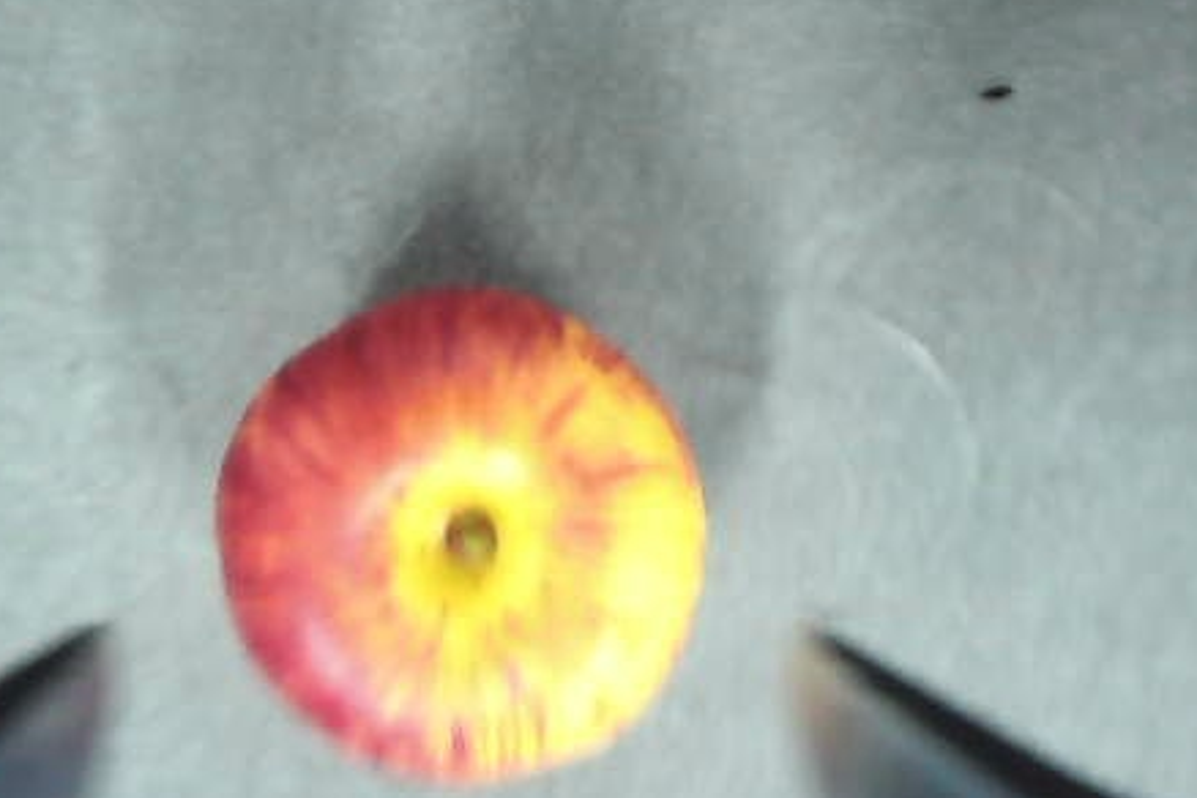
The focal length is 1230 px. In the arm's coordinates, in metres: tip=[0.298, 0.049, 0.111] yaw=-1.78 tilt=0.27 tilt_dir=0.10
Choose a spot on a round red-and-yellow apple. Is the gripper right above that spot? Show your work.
Round red-and-yellow apple: pixel (463, 501)
Spot straight below the gripper: (486, 567)
Gap right in the picture ≈ -0.003 m
Gap up in the picture ≈ 0.010 m
Picture right, in the arm's axes = (cos(yaw), sin(yaw)) = (cos(-1.78), sin(-1.78)) = (-0.208, -0.978)
Picture up, in the arm's axes = (-sin(yaw), cos(yaw)) = (0.978, -0.208)
Move = gap right × picture right + gap up × picture up = -0.003 × (-0.208, -0.978) + 0.010 × (0.978, -0.208) = (0.010, 0.001) m
Target = tip + move = (0.298, 0.049) + (0.010, 0.001) = (0.308, 0.050) m
Distance to move = √(0.010² + 0.001²) = 0.010 m
Lined up (within 0.02 m)? 0.010 < 0.02, so yes
